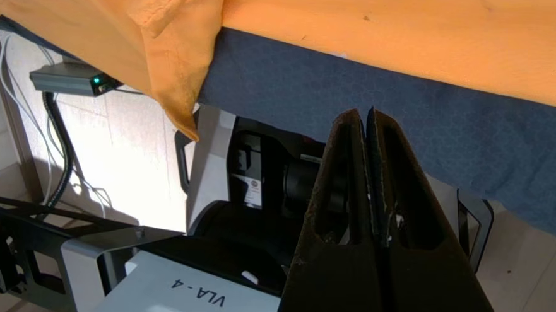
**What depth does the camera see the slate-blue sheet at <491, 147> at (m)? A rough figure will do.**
I'd estimate 0.21 m.

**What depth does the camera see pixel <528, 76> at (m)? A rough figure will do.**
I'd estimate 0.16 m.

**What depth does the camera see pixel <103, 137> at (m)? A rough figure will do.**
I'd estimate 1.29 m.

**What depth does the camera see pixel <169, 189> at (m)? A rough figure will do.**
I'd estimate 1.26 m.

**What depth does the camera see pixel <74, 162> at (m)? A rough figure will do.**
I'd estimate 1.42 m.

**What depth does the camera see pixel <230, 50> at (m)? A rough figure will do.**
I'd estimate 0.25 m.

